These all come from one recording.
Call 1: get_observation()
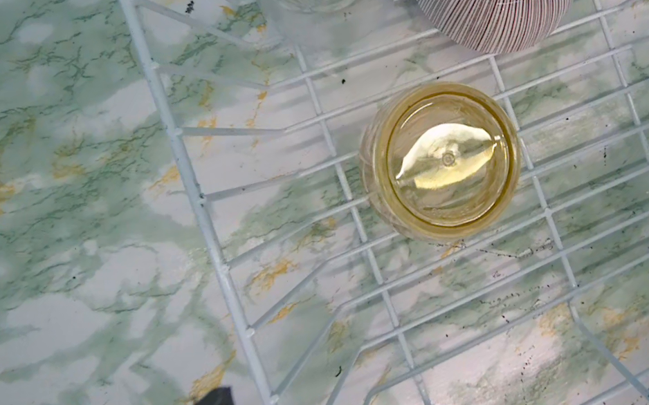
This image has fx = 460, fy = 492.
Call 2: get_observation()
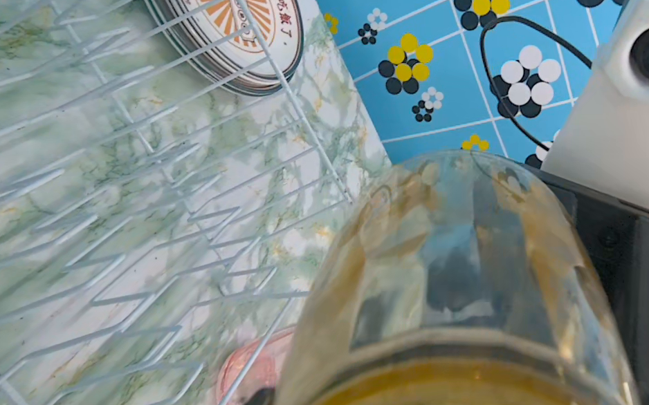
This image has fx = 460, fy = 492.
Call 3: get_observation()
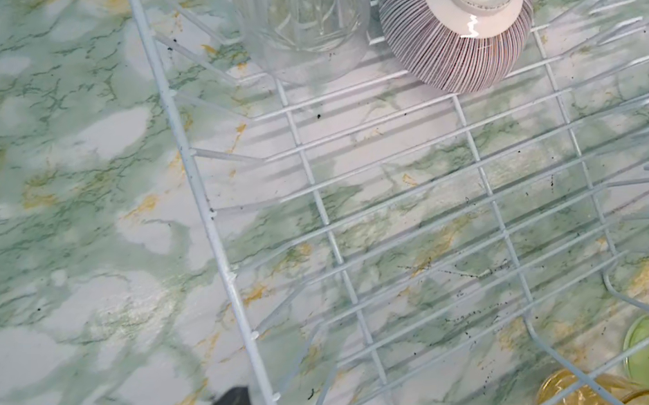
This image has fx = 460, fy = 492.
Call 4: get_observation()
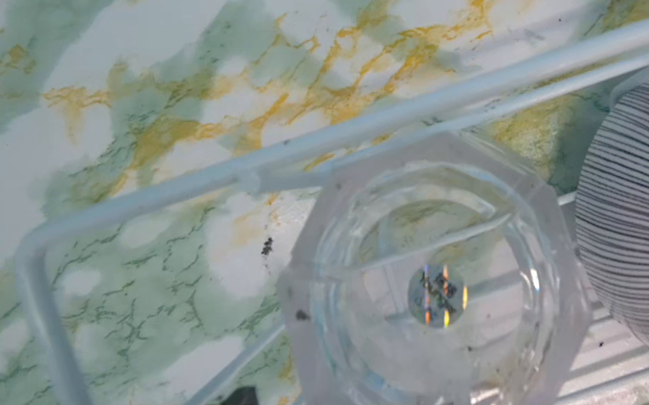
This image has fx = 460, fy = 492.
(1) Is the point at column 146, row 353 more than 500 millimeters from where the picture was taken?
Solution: no
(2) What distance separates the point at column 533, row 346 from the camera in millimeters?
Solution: 96 millimeters
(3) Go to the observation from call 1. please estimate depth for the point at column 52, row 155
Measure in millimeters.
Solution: 324 millimeters
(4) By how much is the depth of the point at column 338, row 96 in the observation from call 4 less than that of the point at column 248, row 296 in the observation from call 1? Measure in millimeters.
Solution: 108 millimeters
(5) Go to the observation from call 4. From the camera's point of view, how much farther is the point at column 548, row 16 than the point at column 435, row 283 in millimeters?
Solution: 77 millimeters
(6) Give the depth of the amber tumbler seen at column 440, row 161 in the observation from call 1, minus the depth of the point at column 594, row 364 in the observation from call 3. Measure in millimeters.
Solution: -145 millimeters
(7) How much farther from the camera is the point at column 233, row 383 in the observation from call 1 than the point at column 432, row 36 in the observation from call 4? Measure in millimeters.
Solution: 127 millimeters
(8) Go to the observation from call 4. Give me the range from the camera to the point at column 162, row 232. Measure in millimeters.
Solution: 241 millimeters
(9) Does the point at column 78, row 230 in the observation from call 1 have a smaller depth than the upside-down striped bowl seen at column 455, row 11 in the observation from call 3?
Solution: no
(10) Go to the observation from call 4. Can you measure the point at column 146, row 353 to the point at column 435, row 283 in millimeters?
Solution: 187 millimeters
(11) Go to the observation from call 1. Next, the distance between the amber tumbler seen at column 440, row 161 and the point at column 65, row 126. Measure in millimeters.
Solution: 237 millimeters
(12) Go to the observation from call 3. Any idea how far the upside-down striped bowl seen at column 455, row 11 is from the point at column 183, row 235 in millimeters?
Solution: 216 millimeters
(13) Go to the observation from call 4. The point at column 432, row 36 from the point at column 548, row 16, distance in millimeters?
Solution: 52 millimeters
